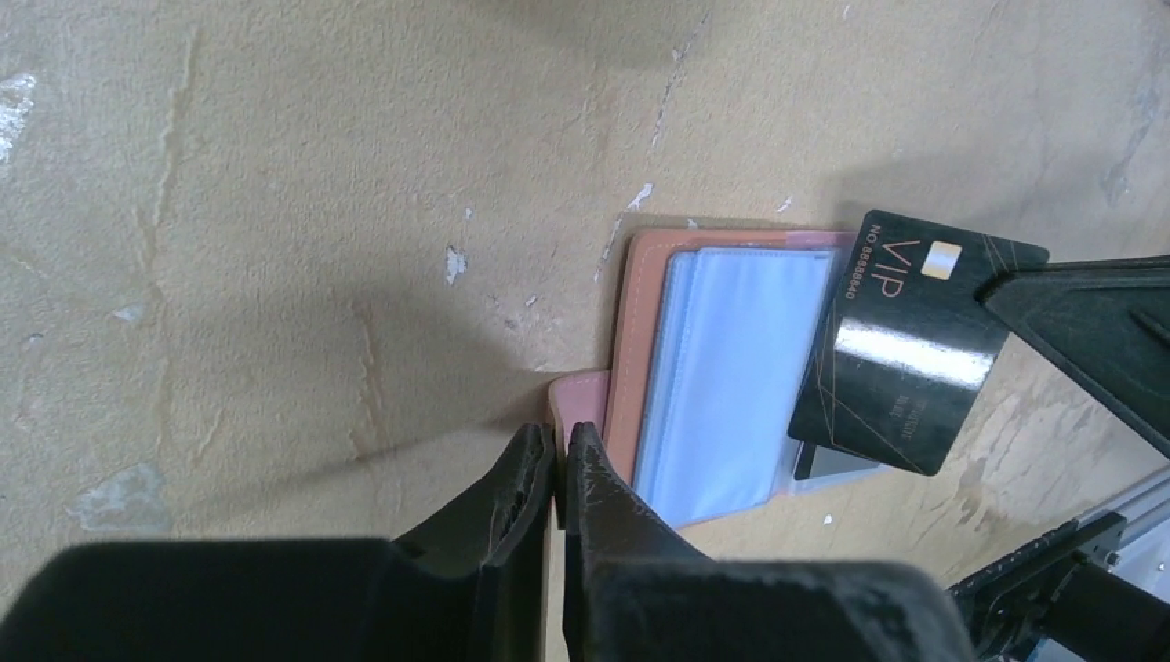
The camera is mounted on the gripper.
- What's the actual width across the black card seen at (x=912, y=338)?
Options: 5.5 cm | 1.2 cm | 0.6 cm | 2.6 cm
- 5.5 cm
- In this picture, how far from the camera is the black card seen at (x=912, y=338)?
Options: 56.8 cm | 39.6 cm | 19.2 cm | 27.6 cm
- 19.2 cm
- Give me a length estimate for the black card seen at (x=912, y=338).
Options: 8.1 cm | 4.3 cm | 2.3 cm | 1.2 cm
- 8.1 cm
